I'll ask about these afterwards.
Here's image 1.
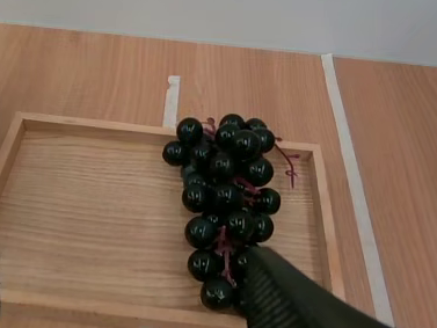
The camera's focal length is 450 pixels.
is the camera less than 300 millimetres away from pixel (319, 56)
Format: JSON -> {"answer": false}
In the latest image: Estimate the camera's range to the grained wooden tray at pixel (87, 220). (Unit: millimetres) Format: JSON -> {"answer_mm": 333}
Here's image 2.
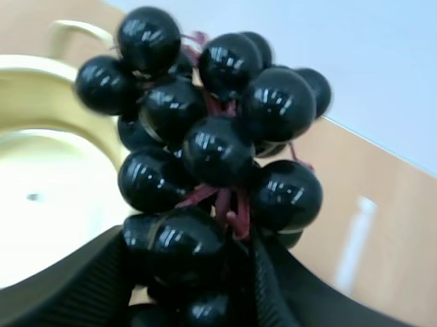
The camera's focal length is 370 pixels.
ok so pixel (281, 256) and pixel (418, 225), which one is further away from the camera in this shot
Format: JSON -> {"answer": "pixel (418, 225)"}
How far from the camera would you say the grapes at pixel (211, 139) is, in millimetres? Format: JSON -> {"answer_mm": 99}
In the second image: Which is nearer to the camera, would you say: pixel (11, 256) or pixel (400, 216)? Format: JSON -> {"answer": "pixel (11, 256)"}
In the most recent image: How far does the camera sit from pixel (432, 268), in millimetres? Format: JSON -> {"answer_mm": 306}
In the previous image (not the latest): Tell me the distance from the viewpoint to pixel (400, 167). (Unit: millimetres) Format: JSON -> {"answer_mm": 418}
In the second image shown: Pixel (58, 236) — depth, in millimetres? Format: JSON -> {"answer_mm": 206}
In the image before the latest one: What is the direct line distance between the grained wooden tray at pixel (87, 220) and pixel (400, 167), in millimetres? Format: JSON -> {"answer_mm": 275}
